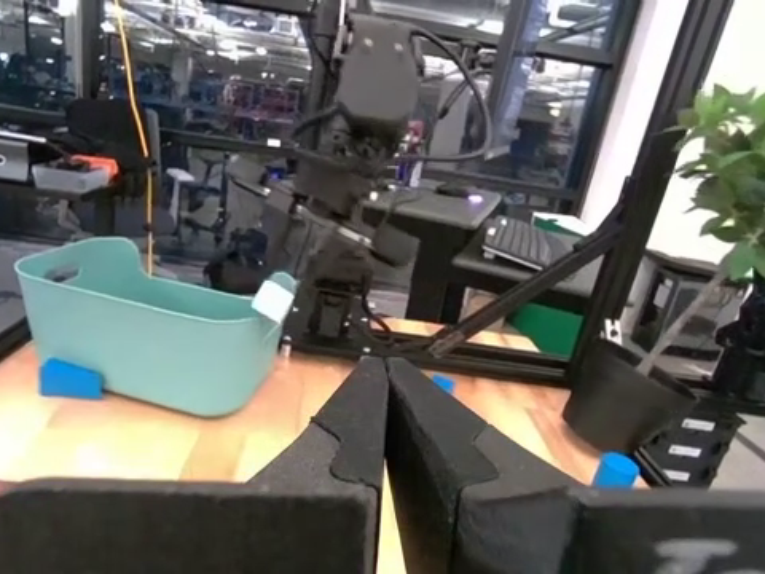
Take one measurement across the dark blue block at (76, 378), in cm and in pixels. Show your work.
Real span ≈ 6.3 cm
Edge pixels: (40, 377), (102, 380)
Span in the image = √((102 - 40)² + (380 - 377)²) = 62 px
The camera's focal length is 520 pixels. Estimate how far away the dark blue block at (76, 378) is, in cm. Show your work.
Depth = focal length · real span / span in the image = 520 · 6.3 / 62 = 52.8 cm
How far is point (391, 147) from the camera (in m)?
0.448
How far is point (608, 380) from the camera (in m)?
0.562
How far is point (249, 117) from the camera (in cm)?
330.2
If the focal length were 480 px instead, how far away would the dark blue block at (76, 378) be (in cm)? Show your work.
Depth = focal length · real span / span in the image = 480 · 6.3 / 62 = 48.8 cm
